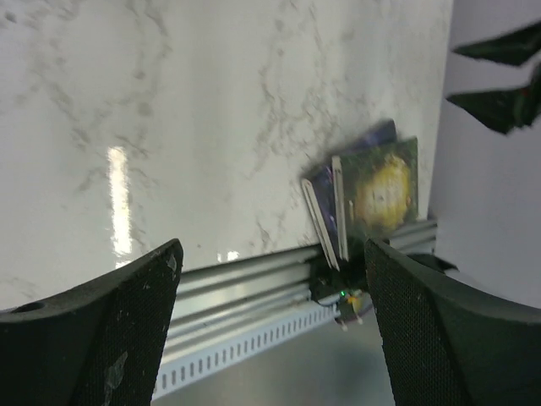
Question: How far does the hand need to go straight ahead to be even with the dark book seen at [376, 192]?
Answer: I'd say 25.2 centimetres.

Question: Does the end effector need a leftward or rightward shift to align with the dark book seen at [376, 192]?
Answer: Easy: right.

